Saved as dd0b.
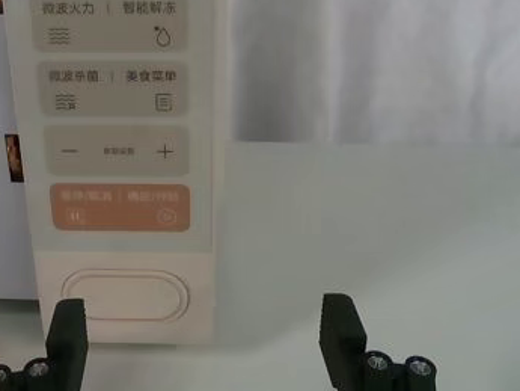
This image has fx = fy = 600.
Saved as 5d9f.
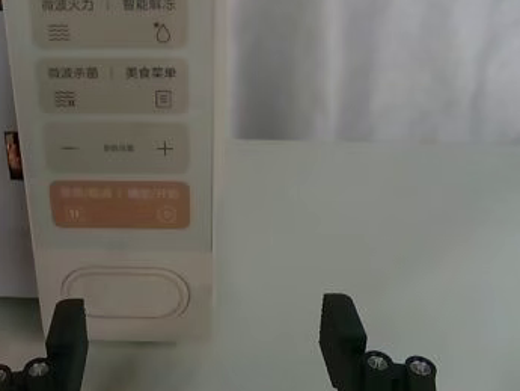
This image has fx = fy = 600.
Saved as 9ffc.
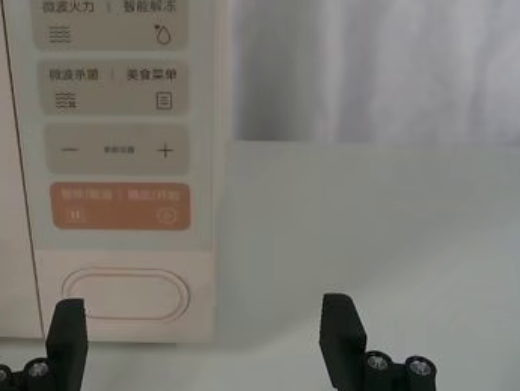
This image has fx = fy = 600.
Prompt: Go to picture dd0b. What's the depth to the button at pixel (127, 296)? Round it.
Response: 27 centimeters

